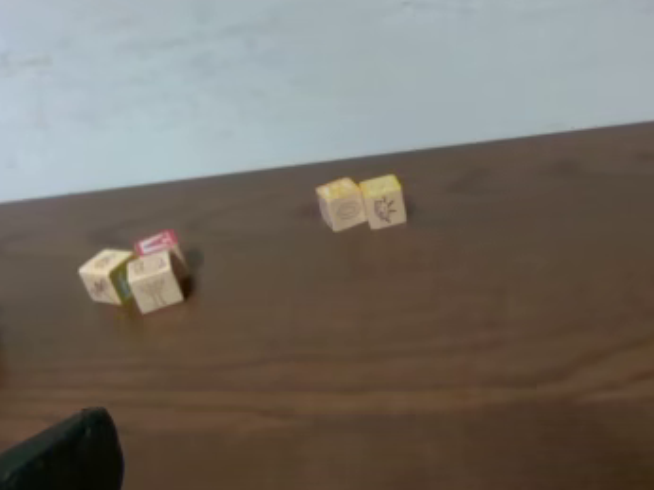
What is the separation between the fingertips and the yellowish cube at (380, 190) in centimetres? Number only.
38.3
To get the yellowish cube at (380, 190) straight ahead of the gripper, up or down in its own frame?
down
